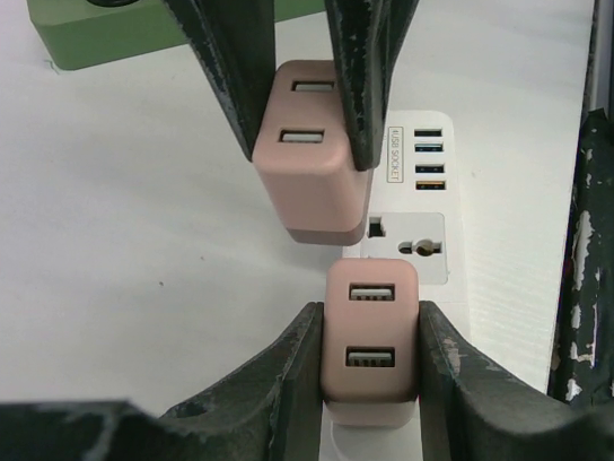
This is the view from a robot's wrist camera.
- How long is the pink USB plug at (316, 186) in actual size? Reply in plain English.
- Estimated 6 cm.
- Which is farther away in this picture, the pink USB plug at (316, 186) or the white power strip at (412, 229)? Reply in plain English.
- the white power strip
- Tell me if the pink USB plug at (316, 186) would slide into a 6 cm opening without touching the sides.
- yep
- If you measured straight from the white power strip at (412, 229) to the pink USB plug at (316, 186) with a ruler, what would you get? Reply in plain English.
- Roughly 8 cm.
